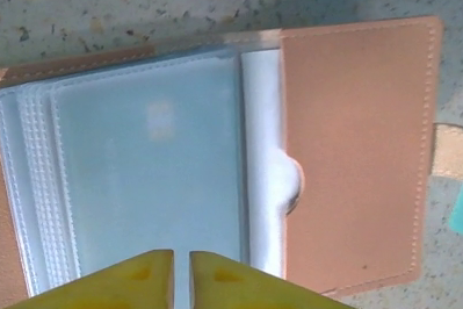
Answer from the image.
The distance from the fingertips to the brown card holder seen at x=359, y=80 is nine centimetres.
